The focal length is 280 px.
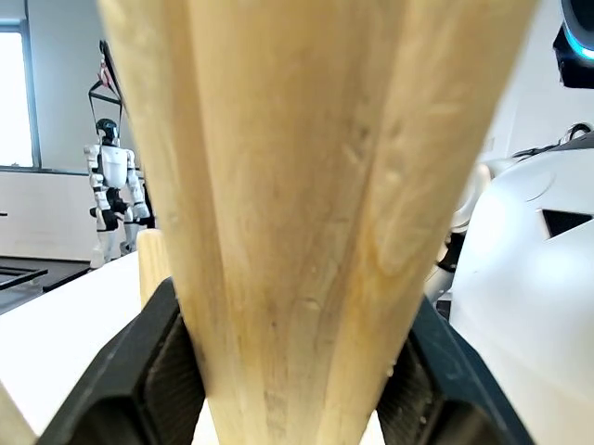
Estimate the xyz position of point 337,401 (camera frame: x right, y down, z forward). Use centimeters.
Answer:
(0.9, 3.7, 6.5)

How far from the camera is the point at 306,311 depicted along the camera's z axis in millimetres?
55

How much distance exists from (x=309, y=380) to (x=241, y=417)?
25 millimetres

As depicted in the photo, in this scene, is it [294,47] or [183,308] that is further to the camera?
[183,308]

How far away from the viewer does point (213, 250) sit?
0.053 m

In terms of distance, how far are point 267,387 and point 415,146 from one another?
57 mm

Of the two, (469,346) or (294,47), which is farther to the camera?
(469,346)

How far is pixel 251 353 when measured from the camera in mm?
60

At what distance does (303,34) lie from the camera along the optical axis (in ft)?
0.124

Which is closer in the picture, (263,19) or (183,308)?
(263,19)

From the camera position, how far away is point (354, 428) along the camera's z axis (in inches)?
2.78

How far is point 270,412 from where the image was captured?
0.069 m

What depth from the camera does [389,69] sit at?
3.9 cm

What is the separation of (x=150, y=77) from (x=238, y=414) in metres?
0.076

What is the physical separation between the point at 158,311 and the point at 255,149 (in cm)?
4.2

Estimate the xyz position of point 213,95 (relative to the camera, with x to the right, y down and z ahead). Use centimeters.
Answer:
(-1.2, -2.2, 4.3)

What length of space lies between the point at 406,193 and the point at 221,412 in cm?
7.0

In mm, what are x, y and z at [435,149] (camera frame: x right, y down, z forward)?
(22, -14, 44)

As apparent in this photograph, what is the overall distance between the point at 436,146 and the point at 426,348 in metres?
0.039

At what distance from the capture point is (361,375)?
0.201 feet

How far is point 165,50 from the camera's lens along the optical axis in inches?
1.66
